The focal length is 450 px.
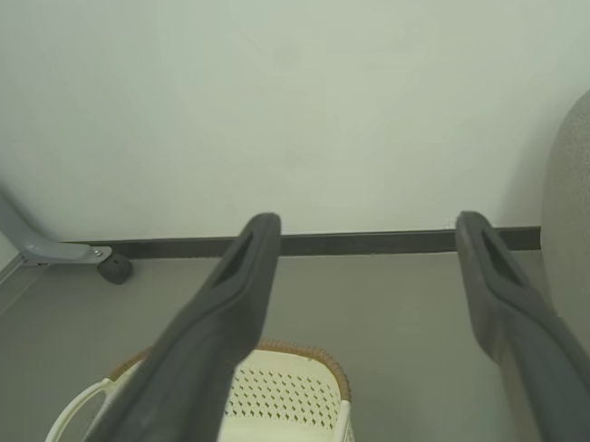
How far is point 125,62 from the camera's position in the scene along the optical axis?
27.63 inches

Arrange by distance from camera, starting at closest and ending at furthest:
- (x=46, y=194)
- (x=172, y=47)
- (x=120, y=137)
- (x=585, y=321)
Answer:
(x=585, y=321) < (x=172, y=47) < (x=120, y=137) < (x=46, y=194)

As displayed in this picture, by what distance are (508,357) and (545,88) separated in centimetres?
55.2

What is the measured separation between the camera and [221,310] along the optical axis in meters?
0.09

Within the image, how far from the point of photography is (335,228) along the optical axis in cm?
78.7

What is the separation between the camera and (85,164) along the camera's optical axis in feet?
2.86

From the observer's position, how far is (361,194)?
72.0 centimetres

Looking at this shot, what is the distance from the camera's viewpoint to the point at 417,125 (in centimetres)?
60.8

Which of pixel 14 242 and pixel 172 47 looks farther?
pixel 14 242

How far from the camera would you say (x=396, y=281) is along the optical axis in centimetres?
72.8

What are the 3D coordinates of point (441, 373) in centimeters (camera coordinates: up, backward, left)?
(-20.7, -57.9, -19.7)

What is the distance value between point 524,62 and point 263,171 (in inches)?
16.91

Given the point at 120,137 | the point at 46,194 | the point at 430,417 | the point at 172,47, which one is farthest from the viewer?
the point at 46,194

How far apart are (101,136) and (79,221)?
0.824ft

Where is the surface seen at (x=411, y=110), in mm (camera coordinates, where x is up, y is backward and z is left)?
(153, -597, -159)

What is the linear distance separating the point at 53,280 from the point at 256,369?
671 mm

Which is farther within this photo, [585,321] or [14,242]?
[14,242]

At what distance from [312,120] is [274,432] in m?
0.43

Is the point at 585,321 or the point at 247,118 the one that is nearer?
the point at 585,321

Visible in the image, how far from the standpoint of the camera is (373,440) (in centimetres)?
54.8

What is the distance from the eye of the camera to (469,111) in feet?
1.87

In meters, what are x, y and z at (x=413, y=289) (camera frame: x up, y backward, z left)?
(-0.110, -0.701, -0.191)

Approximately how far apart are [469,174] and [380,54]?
220mm
